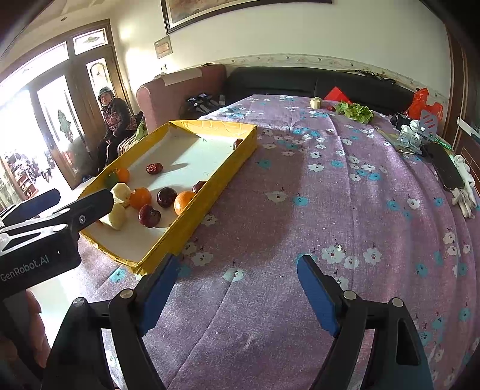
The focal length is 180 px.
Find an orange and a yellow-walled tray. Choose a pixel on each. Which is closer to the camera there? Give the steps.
Orange: at (184, 198), depth ≈ 21.2 cm
Yellow-walled tray: at (194, 151), depth ≈ 35.3 cm
Depths: 21.2 < 35.3
Closer: orange
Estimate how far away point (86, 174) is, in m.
2.224
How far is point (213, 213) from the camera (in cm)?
23.4
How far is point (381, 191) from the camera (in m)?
0.219
